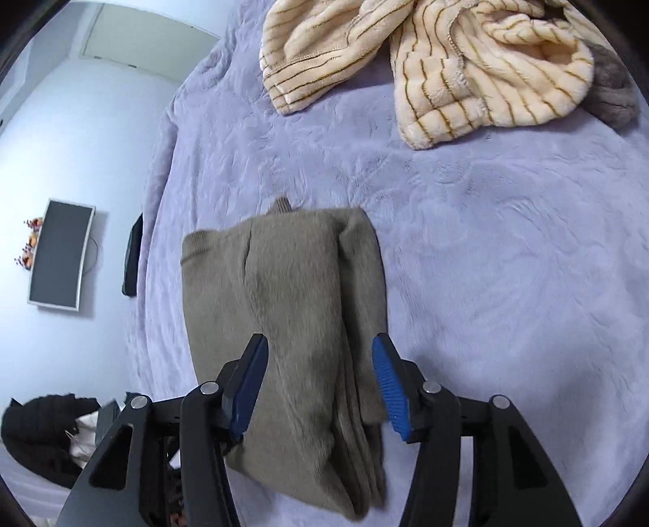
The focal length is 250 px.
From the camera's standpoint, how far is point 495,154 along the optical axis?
11.8 centimetres

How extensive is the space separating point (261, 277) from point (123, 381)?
1766 mm

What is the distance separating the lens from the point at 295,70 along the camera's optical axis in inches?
8.59

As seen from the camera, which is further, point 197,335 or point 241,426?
point 197,335

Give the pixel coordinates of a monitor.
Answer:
[61,256]

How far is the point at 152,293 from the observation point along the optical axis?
21.35 inches

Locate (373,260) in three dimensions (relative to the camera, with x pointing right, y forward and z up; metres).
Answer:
(0.037, 0.167, 0.011)

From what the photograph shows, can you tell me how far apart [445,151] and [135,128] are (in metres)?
2.431

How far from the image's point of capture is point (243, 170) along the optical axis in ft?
1.028

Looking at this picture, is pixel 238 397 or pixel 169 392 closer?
pixel 238 397

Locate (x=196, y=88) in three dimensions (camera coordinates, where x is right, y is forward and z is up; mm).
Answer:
(-426, 608, 659)

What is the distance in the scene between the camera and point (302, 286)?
6.40 inches

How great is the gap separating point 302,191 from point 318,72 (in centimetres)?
14.3

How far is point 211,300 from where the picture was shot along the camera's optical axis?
23.1 centimetres

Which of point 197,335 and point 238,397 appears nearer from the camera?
point 238,397

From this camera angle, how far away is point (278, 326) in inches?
6.50

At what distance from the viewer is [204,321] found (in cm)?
23.5

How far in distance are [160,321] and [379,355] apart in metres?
0.540
